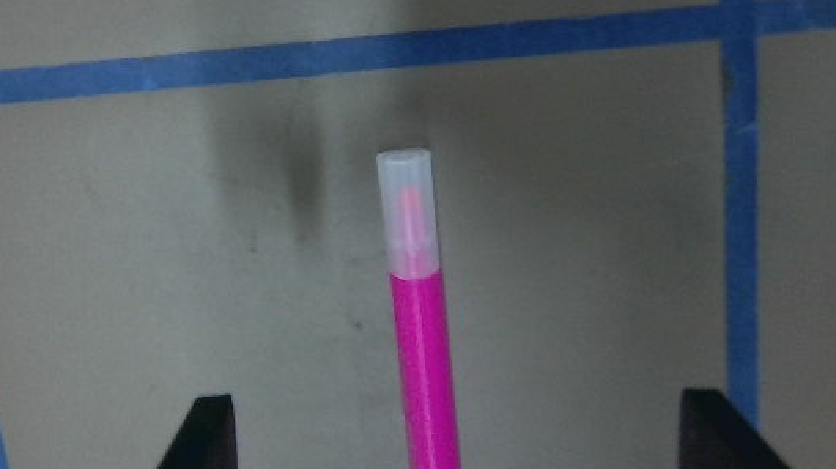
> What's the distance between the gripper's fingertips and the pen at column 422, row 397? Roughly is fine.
Approx. 0.06 m
